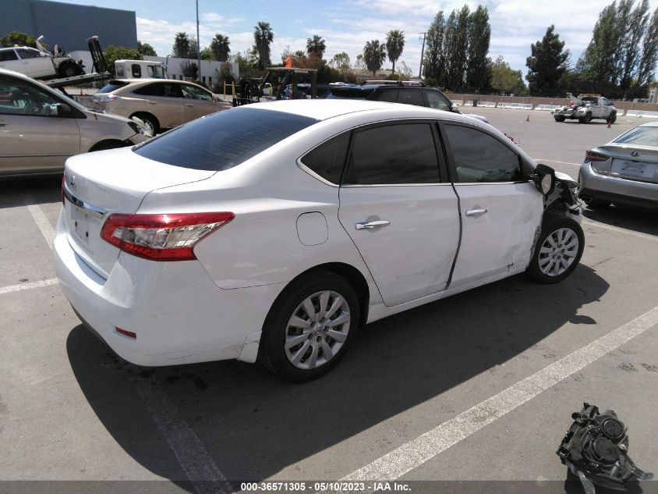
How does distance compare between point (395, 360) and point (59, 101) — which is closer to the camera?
point (395, 360)

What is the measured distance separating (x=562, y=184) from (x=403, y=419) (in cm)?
297

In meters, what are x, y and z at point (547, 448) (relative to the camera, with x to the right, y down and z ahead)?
(1.18, 1.08, 2.59)

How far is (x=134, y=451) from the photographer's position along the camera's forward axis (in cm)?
242

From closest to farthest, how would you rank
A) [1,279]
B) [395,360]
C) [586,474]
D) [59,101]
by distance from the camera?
[586,474] → [395,360] → [1,279] → [59,101]

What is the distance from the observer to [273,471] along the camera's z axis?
2.34 metres

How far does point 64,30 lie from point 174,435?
94.8m

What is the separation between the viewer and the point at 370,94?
33.1 ft

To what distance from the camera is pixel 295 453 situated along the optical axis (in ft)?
8.09

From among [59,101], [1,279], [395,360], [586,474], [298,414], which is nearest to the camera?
[586,474]

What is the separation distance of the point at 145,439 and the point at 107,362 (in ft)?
2.78

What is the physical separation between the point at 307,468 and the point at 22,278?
335 centimetres

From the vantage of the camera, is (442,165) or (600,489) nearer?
(600,489)

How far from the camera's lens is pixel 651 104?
158 feet

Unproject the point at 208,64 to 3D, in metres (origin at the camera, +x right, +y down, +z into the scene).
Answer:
(-18.25, -27.65, 72.89)

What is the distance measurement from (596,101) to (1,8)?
273 feet

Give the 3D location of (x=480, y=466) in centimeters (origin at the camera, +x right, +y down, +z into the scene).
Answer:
(77, 111, 244)

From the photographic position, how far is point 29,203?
6.73 m

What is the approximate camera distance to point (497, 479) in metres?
2.36

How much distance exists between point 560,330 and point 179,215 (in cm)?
312

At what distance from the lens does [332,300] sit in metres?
2.97

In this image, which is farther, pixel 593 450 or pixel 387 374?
pixel 387 374

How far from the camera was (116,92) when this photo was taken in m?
11.7
